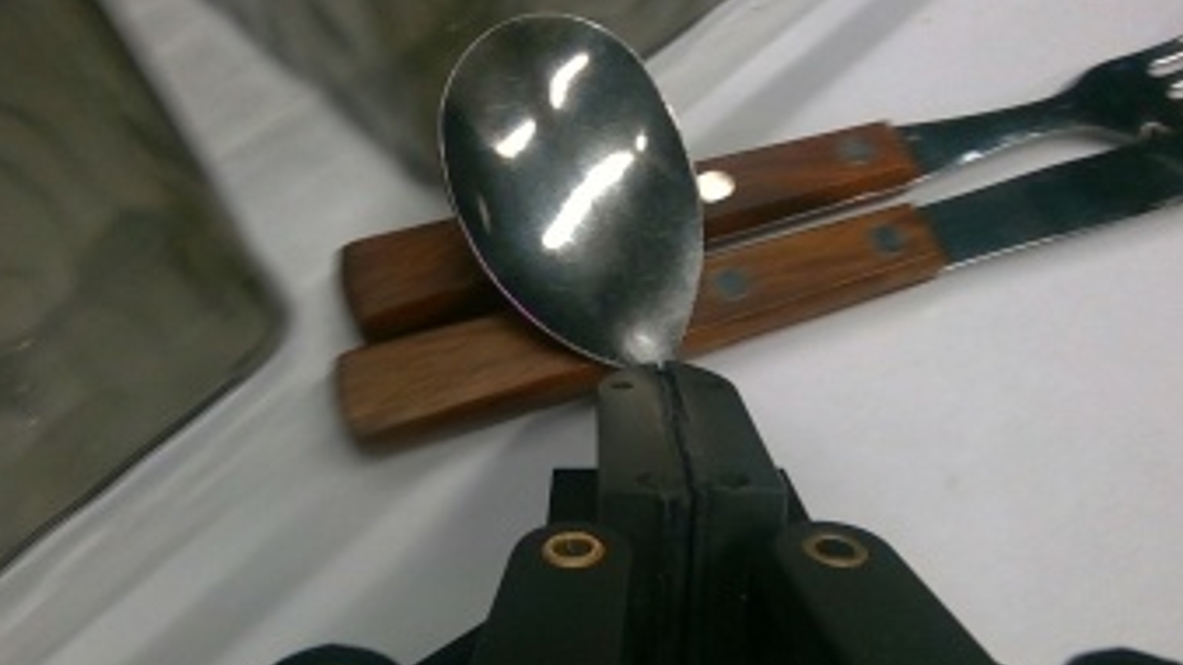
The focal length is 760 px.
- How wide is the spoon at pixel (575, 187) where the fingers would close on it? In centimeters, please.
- Close to 3.0 cm.
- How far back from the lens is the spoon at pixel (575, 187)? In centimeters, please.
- About 9.5 cm.
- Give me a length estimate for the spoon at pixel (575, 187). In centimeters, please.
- It's 4.4 cm long.
